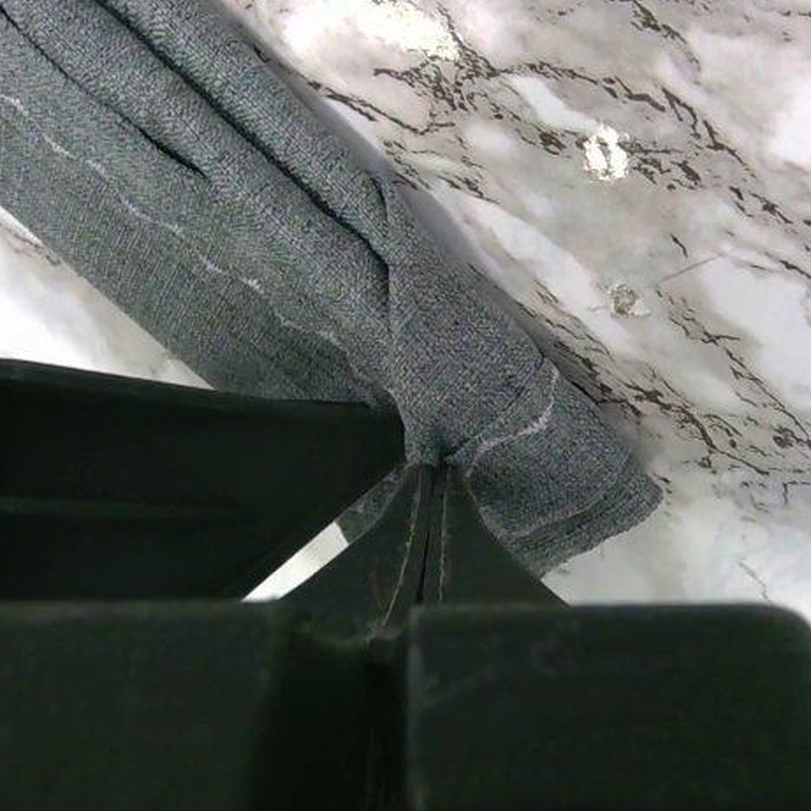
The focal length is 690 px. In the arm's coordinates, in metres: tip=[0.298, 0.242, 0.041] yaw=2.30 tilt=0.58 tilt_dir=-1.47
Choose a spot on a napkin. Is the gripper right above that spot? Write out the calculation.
Napkin: at (197, 196)
Going straight down, the gripper lands at: (490, 423)
Error right in the image ≈ -0.067 m
Error up in the image ≈ 0.051 m
Image right, in the arm's axes = (cos(yaw), sin(yaw)) = (cos(2.30), sin(2.30)) = (-0.666, 0.746)
Image up, in the arm's axes = (-sin(yaw), cos(yaw)) = (-0.746, -0.666)
Move = error right · image right + error up · image up = -0.067 · (-0.666, 0.746) + 0.051 · (-0.746, -0.666) = (0.007, -0.084) m
Target = tip + move = (0.298, 0.242) + (0.007, -0.084) = (0.305, 0.158) m
Distance to move = √(0.007² + (-0.084)²) = 0.084 m
Lined up (within 0.02 m)? 0.084 ≥ 0.02, so no
